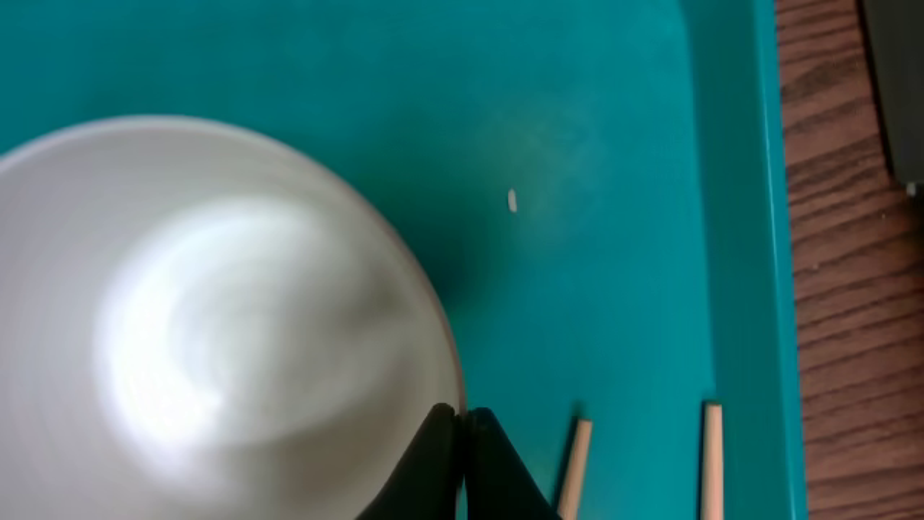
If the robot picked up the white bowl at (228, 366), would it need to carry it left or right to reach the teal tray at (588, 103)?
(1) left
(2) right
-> 2
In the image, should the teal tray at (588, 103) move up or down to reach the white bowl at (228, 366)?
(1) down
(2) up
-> 1
